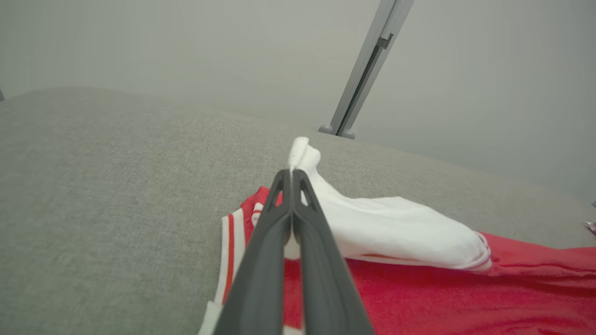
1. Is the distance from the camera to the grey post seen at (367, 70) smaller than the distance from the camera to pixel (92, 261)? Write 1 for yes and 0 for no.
0
